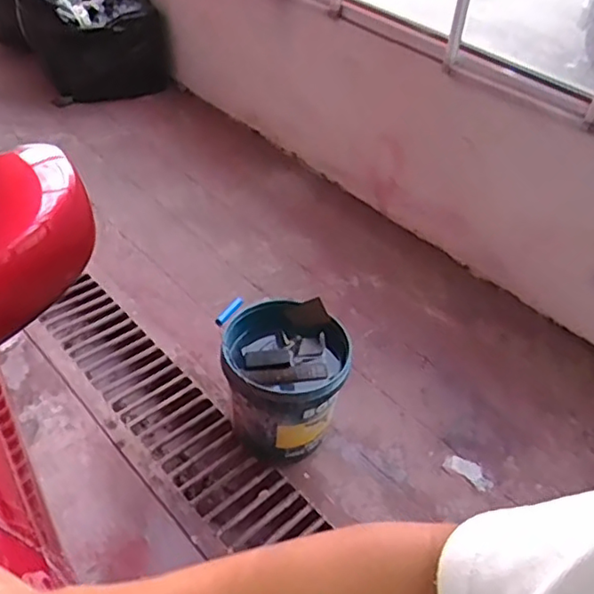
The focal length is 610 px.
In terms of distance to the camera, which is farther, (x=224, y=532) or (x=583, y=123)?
(x=583, y=123)

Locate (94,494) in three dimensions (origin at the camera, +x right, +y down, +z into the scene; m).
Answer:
(-0.504, 0.493, 1.528)

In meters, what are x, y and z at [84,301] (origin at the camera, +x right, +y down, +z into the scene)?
(-0.730, 0.017, 2.112)

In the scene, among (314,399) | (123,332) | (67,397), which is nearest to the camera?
(314,399)

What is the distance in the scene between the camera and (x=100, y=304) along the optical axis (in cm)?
208.6

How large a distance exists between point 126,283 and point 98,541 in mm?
970

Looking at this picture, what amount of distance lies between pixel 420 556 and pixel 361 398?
1473 millimetres

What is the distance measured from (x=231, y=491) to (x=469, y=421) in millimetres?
703

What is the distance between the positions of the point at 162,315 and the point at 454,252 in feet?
3.668

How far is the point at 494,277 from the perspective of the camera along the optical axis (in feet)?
7.358

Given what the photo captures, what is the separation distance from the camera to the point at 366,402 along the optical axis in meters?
1.781

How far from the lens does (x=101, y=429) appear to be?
1.666 m

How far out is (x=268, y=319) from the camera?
5.259 feet

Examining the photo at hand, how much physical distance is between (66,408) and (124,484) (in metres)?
0.312

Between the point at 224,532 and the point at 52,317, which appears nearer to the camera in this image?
the point at 224,532

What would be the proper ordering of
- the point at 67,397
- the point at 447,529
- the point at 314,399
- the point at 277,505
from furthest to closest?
the point at 67,397
the point at 277,505
the point at 314,399
the point at 447,529

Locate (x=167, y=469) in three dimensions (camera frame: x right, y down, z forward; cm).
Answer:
(-36.0, 47.9, 170.8)

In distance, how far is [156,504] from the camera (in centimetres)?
149.4

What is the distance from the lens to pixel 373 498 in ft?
5.059

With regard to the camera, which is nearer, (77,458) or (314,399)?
(314,399)

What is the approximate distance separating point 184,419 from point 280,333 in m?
0.445

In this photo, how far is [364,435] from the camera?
1.690 meters

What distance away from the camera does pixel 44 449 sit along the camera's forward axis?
1632mm
